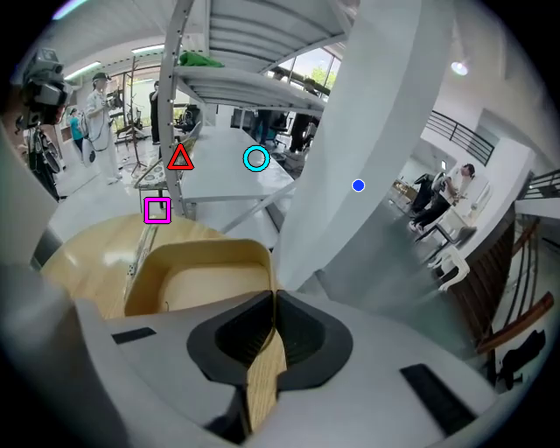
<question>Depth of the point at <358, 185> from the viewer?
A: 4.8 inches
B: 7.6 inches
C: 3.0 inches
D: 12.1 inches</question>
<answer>D</answer>
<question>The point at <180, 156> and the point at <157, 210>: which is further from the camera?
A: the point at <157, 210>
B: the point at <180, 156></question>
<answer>A</answer>
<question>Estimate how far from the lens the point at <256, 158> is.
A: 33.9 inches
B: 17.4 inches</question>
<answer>A</answer>
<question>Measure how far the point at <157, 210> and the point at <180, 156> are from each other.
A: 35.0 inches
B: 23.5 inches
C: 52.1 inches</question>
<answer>B</answer>
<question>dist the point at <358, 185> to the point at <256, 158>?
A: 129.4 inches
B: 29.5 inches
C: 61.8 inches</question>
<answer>B</answer>
